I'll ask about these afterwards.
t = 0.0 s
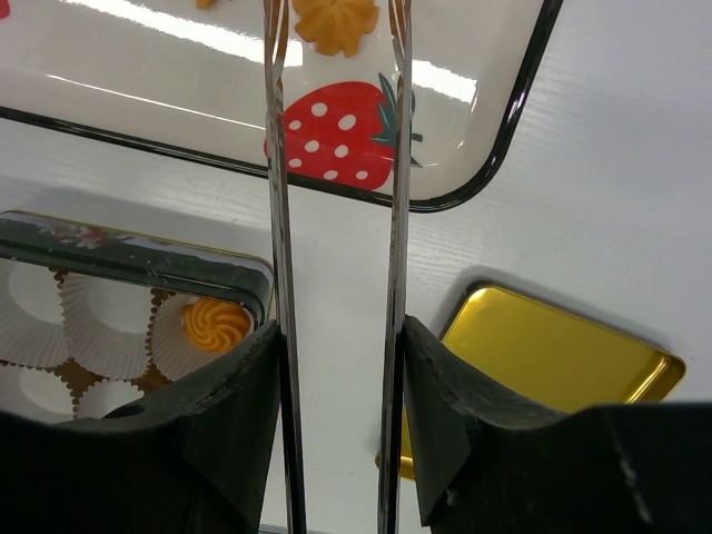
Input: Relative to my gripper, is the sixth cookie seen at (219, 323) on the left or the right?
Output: left
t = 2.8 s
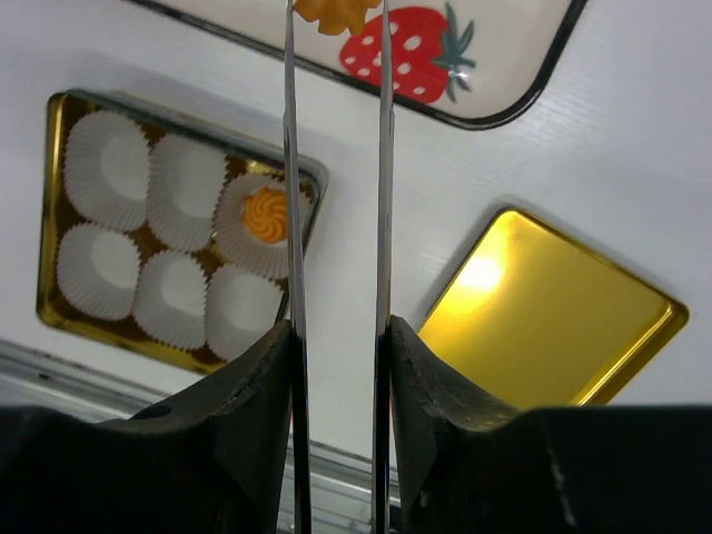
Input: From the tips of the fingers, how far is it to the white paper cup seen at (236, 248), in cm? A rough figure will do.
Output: 19 centimeters
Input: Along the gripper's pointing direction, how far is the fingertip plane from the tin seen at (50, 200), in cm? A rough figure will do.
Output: 14 centimeters
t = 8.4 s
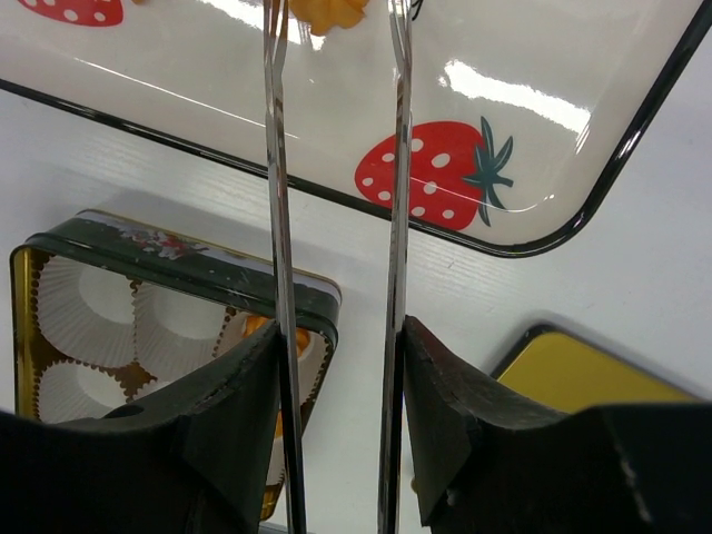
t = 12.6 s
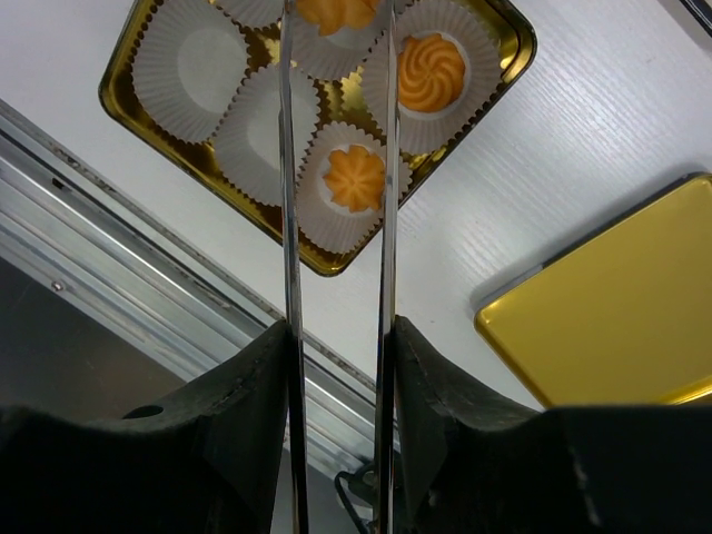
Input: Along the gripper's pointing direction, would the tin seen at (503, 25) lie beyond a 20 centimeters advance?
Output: no
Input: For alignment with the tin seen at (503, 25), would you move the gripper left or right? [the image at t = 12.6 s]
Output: right
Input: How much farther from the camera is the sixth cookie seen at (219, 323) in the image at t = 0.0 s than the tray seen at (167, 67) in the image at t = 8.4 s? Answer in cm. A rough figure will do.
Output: 6 centimeters
